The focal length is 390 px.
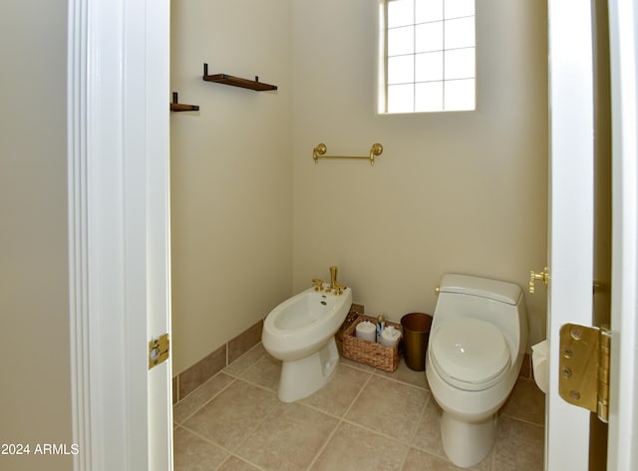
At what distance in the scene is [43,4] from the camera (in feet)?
2.39

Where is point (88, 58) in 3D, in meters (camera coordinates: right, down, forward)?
(-0.36, -0.28, 0.61)

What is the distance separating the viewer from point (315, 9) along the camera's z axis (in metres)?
2.63

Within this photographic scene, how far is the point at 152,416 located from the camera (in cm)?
74

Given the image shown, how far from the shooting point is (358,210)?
2645mm

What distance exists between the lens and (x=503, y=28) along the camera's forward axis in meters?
2.11

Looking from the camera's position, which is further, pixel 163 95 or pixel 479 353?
pixel 479 353

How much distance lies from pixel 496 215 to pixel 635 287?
1963mm

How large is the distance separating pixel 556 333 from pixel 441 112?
6.76ft

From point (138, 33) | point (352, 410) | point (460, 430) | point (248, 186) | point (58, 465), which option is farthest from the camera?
point (248, 186)

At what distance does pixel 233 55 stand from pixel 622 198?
88.7 inches

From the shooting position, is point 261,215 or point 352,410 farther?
point 261,215

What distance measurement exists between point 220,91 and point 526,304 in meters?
2.10

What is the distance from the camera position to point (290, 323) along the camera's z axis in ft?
7.61

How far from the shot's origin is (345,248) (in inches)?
108

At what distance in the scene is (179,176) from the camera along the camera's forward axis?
199 cm

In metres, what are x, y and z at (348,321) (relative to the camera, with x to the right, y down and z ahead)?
(0.20, 0.59, 2.73)

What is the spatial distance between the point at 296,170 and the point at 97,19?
2257 mm

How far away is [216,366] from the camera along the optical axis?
92.8 inches

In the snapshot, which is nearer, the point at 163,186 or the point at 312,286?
the point at 163,186

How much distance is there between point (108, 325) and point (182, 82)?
1620 millimetres

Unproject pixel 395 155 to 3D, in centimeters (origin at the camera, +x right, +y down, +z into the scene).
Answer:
(48, -50, 248)

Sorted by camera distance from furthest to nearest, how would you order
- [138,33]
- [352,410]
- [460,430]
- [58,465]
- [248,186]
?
[248,186], [352,410], [460,430], [58,465], [138,33]
